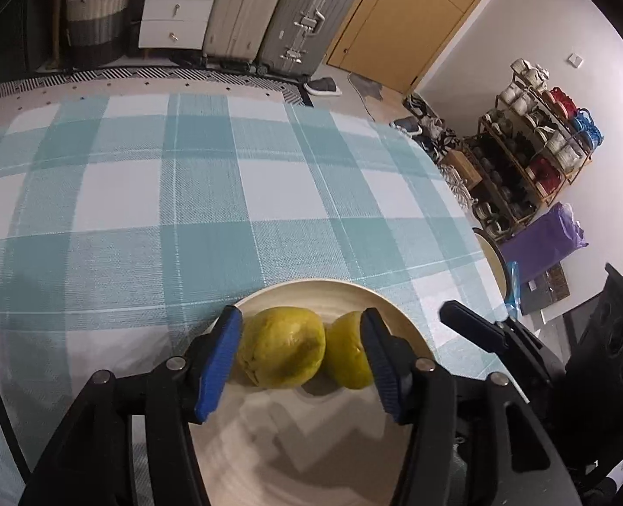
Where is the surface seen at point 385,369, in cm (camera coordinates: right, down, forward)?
(2.6, 4.1, 8.4)

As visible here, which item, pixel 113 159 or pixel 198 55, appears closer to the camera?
pixel 113 159

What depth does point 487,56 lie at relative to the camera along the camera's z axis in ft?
4.259

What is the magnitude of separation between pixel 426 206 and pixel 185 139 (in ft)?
1.010

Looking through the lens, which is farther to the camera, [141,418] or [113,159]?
[113,159]

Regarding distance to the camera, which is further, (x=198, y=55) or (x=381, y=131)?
(x=198, y=55)

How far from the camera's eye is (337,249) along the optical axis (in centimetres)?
23.8

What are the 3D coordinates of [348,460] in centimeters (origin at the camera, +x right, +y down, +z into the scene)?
(2.9, 15.1, 14.9)

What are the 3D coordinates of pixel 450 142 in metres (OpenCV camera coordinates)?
(0.980, -0.759, 1.565)

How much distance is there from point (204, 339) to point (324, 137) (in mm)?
291

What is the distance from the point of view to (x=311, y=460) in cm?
14.1

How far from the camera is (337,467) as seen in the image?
14.4 cm

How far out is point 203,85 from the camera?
981 mm

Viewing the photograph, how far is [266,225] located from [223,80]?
4.044 ft

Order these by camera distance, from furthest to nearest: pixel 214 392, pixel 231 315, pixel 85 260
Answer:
pixel 85 260 → pixel 231 315 → pixel 214 392

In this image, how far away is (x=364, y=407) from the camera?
17.4 centimetres

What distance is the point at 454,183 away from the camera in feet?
4.100

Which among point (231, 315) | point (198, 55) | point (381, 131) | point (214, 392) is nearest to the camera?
point (214, 392)

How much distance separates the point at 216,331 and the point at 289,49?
146.0cm

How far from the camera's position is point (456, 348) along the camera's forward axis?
245mm

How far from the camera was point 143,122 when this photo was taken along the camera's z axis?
21.2cm

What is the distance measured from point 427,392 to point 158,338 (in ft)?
0.505

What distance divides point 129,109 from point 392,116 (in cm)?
174.0
